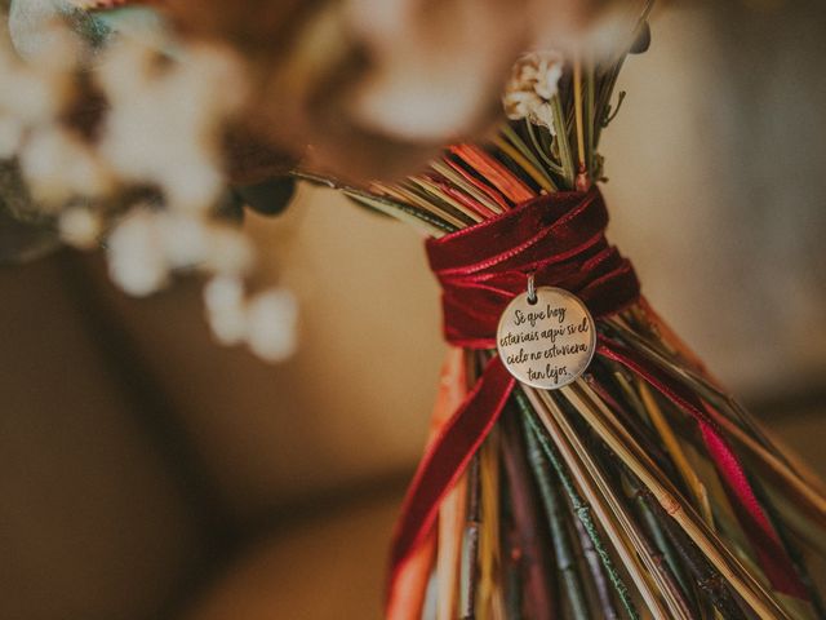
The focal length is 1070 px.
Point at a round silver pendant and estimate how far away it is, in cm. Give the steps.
Position in the image: (546, 337)
Edges: (533, 386), (560, 288)
Size in the image = √((560 − 533)² + (386 − 288)²) = 102 px
True size ≈ 2.4 cm
Distance from the camera = focal length × true size / size in the image = 1070 × 2.4 / 102 = 25.2 cm
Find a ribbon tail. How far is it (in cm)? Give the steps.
Position in the image: (723, 465)
Edges: (607, 339), (808, 597)
Size in the image = √((808 − 607)² + (597 − 339)²) = 327 px
True size ≈ 8.1 cm
Distance from the camera = focal length × true size / size in the image = 1070 × 8.1 / 327 = 26.5 cm
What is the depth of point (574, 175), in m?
0.259
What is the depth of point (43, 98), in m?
0.315
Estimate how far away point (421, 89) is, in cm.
21.5
